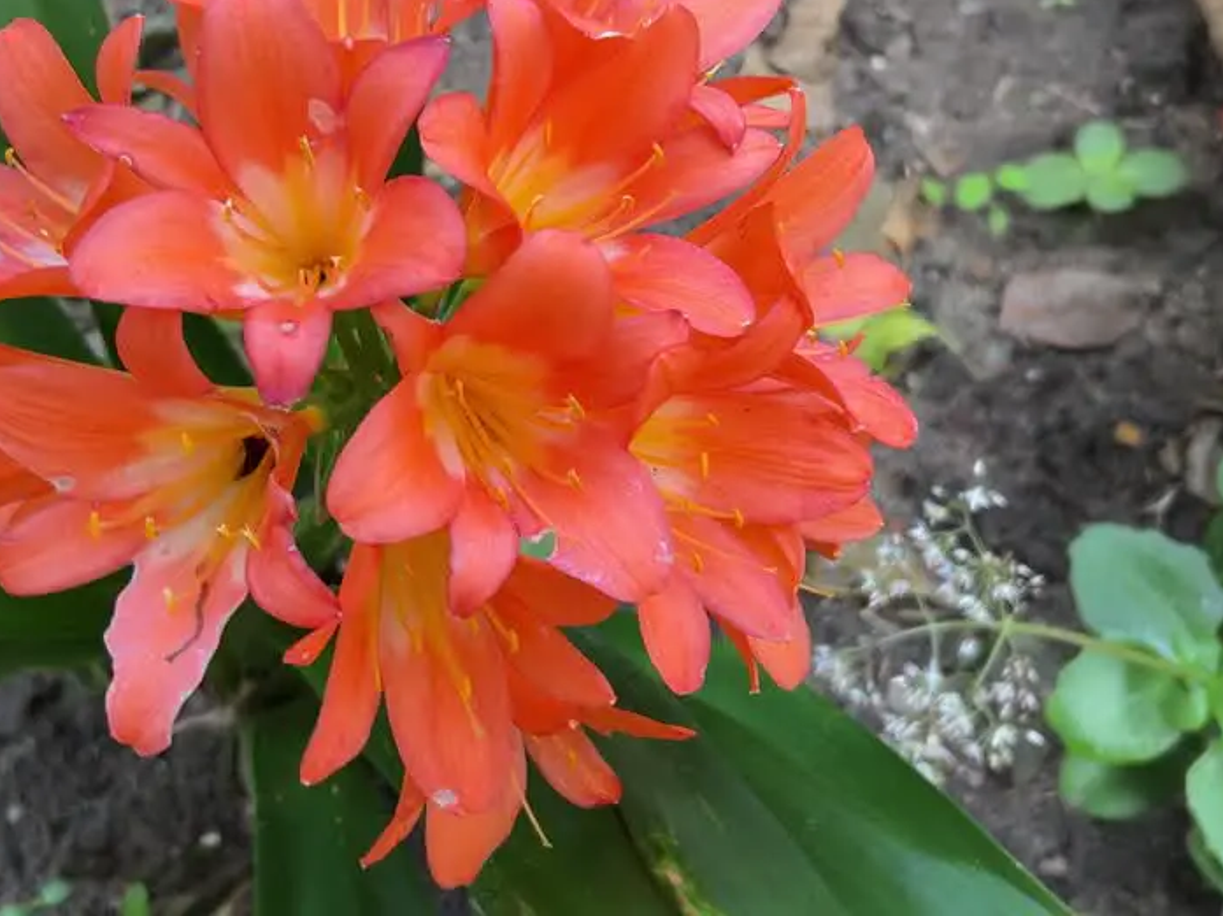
the white flower cluster @ (946, 641) how wide
Tell me briefly. About 6.1 centimeters, judging by the image.
depth from camera for the orange flower @ (143, 509)
Answer in a sentence. The camera is 36.9 centimeters from the orange flower @ (143, 509).
Please estimate how far the orange flower @ (143, 509) lies from the white flower cluster @ (946, 641). Answer in a sentence. I'd say 33.7 centimeters.
How long is it, the white flower cluster @ (946, 641)? Answer in a sentence. It's 9.0 centimeters long.
